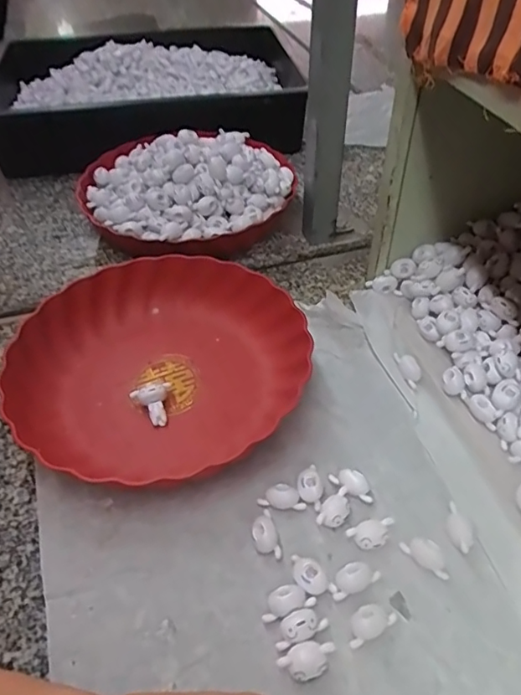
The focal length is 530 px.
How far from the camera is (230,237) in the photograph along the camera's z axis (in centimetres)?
54.6

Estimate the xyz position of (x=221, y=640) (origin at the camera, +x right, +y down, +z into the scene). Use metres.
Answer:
(-0.024, 0.181, 0.324)

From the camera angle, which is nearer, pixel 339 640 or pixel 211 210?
pixel 339 640

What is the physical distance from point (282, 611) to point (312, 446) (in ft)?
0.414

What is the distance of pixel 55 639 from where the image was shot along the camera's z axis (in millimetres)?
325

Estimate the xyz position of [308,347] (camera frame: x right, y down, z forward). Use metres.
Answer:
(0.040, 0.000, 0.436)

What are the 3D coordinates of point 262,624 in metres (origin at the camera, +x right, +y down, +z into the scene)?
(0.001, 0.171, 0.326)

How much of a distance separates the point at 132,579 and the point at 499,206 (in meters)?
0.449

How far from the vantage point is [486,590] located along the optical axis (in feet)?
1.106

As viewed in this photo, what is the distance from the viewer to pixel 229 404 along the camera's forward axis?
45.2 cm

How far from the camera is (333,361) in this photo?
0.482m

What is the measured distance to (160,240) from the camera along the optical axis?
54.2 centimetres

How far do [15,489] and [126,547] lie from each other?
0.104m

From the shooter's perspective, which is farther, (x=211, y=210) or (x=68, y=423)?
(x=211, y=210)

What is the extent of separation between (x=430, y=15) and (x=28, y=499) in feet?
1.436

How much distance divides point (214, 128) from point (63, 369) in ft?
1.258

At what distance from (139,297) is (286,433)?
0.212 metres

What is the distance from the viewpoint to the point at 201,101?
0.687 meters

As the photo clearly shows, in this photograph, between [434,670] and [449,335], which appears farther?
[449,335]

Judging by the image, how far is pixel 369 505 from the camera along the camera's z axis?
0.381 metres

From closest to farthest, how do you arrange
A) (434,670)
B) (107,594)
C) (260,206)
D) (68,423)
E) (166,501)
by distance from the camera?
(434,670) → (107,594) → (166,501) → (68,423) → (260,206)

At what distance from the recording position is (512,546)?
1.164ft

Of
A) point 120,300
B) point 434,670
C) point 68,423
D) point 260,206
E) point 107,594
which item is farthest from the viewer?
point 260,206
